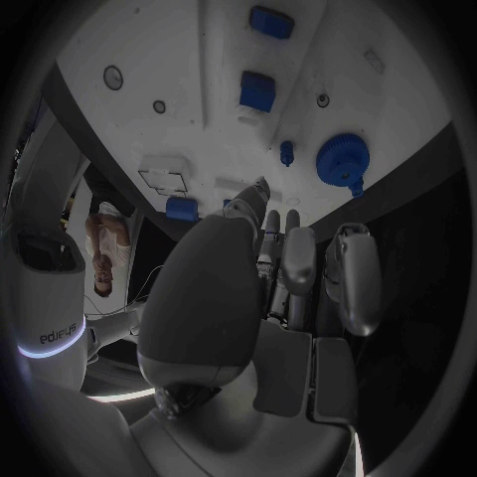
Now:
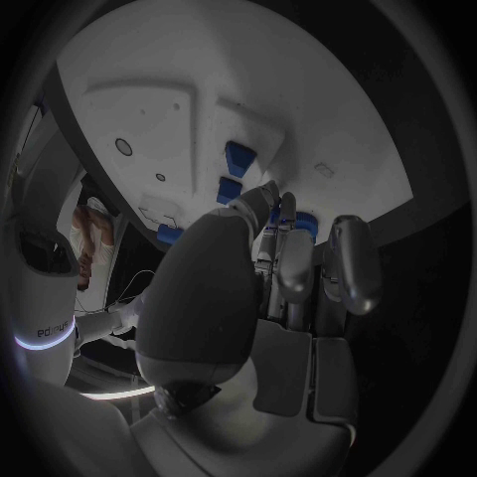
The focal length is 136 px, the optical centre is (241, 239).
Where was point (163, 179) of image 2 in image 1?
[163, 109]
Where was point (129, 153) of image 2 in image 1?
[120, 84]
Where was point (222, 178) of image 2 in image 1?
[245, 75]
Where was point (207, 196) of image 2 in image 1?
[224, 119]
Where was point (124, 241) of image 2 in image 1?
[140, 240]
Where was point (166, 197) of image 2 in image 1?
[170, 148]
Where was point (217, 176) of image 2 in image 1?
[238, 74]
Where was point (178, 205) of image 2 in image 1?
[186, 157]
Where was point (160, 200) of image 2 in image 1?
[164, 156]
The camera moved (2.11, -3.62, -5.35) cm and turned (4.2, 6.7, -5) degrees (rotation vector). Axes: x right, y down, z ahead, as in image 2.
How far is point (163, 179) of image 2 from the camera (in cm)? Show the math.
Match in image 1: (163, 109)
Lens distortion: too large to triangulate
Depth: about 14.3 cm
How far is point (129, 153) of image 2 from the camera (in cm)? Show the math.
Match in image 1: (120, 84)
Lens distortion: too large to triangulate
Depth: about 10.9 cm
